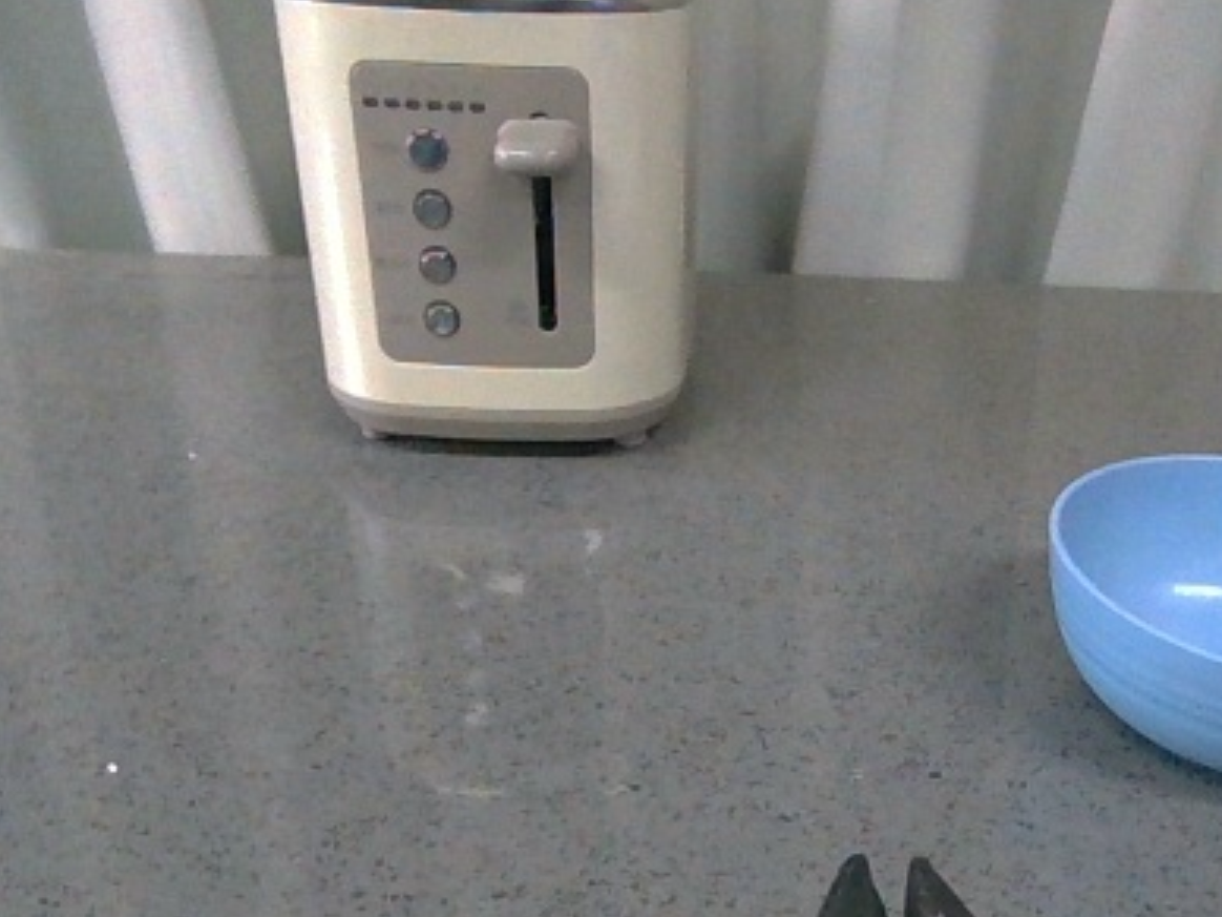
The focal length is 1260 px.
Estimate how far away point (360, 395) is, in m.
0.51
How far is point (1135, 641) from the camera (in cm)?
32.8
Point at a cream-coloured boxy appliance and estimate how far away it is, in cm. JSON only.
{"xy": [483, 77], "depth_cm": 44.0}
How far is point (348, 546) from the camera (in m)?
0.46
